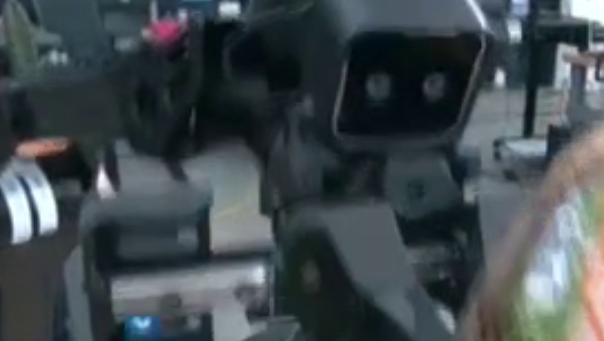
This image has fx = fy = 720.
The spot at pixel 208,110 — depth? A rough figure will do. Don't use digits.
thirty-two centimetres
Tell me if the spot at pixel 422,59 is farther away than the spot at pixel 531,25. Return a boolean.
false
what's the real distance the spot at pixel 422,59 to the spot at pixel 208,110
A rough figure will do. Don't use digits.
thirteen centimetres
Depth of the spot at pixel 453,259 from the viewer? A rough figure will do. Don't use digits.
twenty-two centimetres
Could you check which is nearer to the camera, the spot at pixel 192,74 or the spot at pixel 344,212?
the spot at pixel 344,212
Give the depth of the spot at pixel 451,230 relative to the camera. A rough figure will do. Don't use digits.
twenty-three centimetres
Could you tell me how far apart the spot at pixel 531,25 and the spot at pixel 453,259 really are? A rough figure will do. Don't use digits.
four hundred thirty-seven centimetres
